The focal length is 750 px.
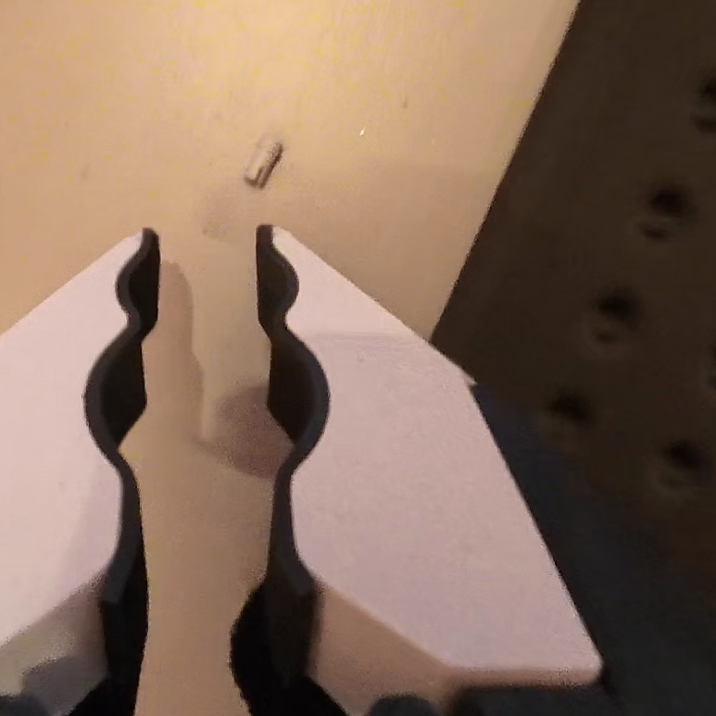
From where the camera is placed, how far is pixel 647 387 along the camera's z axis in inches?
6.33

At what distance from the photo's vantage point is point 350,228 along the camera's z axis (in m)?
0.170

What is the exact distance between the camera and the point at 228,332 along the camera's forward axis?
172mm

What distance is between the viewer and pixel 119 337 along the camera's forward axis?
98 mm
